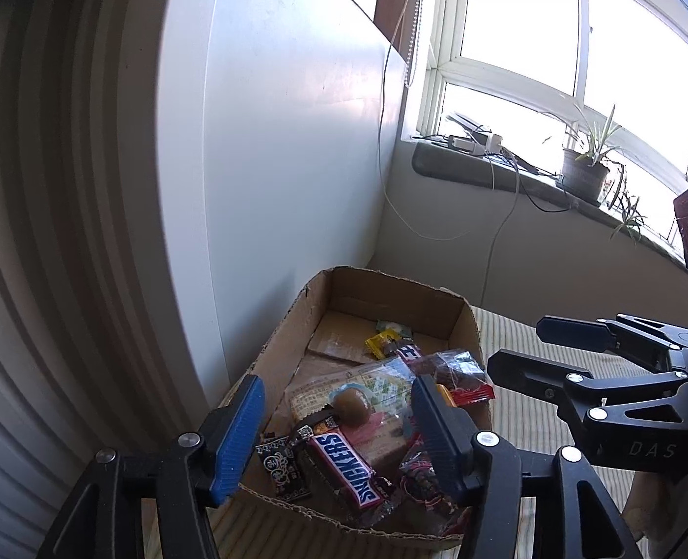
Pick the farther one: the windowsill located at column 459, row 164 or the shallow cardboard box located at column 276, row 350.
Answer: Between the windowsill located at column 459, row 164 and the shallow cardboard box located at column 276, row 350, the object deeper in the scene is the windowsill.
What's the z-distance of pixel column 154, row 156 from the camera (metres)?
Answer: The scene depth at pixel column 154, row 156 is 0.113 metres.
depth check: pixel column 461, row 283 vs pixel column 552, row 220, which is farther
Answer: Measured from the camera, the farther of pixel column 461, row 283 and pixel column 552, row 220 is pixel column 461, row 283.
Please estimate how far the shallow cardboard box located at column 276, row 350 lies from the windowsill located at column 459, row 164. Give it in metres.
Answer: A straight line from the shallow cardboard box located at column 276, row 350 to the windowsill located at column 459, row 164 would be 0.618 metres long.
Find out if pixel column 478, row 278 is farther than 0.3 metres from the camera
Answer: yes
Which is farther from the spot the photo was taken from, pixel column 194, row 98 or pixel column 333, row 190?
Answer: From the camera's viewpoint, the farther of pixel column 194, row 98 and pixel column 333, row 190 is pixel column 333, row 190.
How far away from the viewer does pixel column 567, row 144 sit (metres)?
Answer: Pixel column 567, row 144 is at a depth of 1.025 metres.
